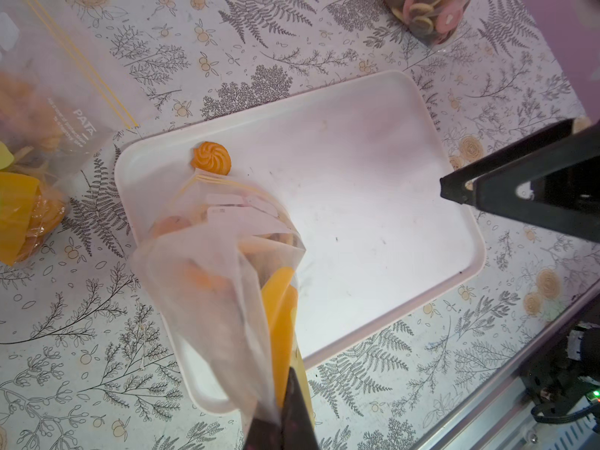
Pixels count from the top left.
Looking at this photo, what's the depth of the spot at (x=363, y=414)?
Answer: 26.9 cm
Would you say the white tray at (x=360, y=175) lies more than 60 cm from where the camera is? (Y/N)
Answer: N
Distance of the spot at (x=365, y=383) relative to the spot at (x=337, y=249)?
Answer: 14.0 cm
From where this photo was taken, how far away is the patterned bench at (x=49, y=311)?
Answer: 21.5 cm
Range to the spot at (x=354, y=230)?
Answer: 30.0 cm
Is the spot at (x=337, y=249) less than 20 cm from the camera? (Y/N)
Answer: N
